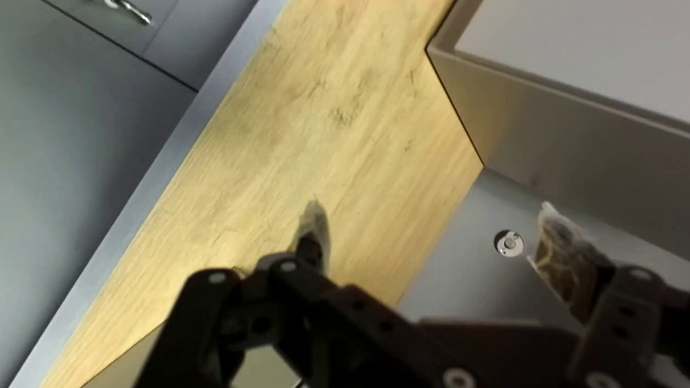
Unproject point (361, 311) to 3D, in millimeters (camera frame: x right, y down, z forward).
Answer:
(4, 26, 90)

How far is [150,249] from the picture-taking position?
27.2cm

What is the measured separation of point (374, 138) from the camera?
0.418 meters

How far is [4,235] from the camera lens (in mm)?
327

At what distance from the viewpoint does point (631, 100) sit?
1.044ft

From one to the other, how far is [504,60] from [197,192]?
0.292m

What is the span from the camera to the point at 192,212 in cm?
28.4

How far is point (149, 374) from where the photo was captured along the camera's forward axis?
0.254ft

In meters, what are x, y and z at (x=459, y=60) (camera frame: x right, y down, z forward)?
(0.112, -0.131, 0.392)

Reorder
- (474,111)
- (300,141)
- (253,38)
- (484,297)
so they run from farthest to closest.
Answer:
1. (484,297)
2. (474,111)
3. (300,141)
4. (253,38)

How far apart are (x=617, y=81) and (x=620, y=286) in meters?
0.289

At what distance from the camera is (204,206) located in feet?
0.951

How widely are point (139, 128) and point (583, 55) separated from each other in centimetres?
36.9

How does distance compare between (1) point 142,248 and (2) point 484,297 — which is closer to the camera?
(1) point 142,248

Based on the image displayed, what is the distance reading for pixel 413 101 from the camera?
0.443 meters

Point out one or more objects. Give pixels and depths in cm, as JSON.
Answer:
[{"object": "light wood countertop", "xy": [329, 157], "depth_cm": 37.4}]

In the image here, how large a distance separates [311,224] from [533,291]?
0.735 m

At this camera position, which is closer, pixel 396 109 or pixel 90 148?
pixel 90 148
